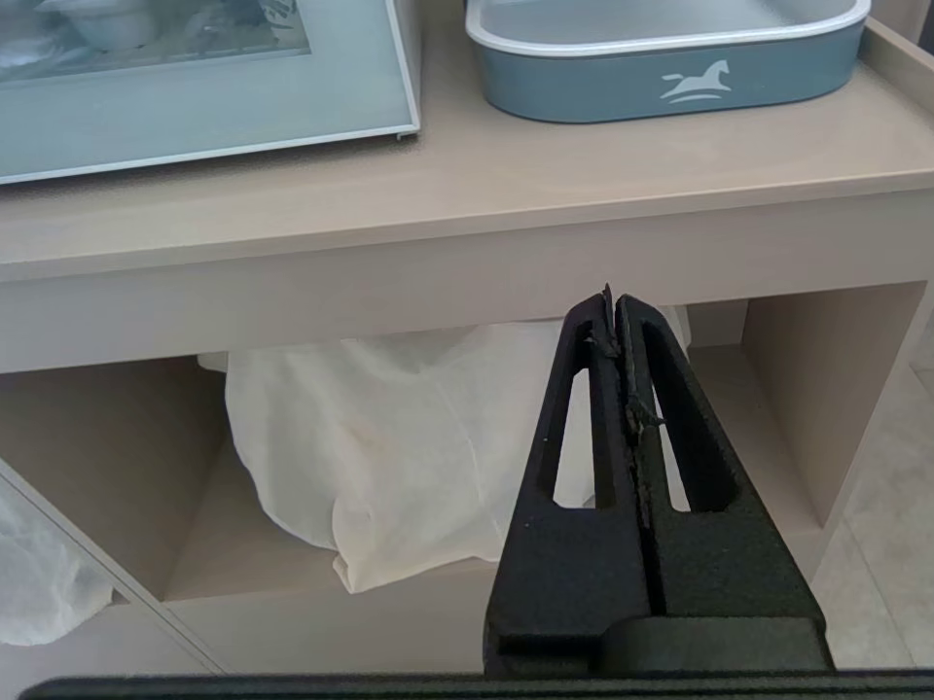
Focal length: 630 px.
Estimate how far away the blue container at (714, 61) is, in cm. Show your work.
Actual size ≈ 30.9 cm
Edge pixels: (479, 61), (856, 61)
Apparent size = 856 - 479 = 377 px
Distance from the camera = focal length * actual size / apparent size = 630 * 30.9 / 377 = 51.6 cm
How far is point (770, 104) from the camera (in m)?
0.513
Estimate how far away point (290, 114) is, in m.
0.462
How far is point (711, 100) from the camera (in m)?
0.503
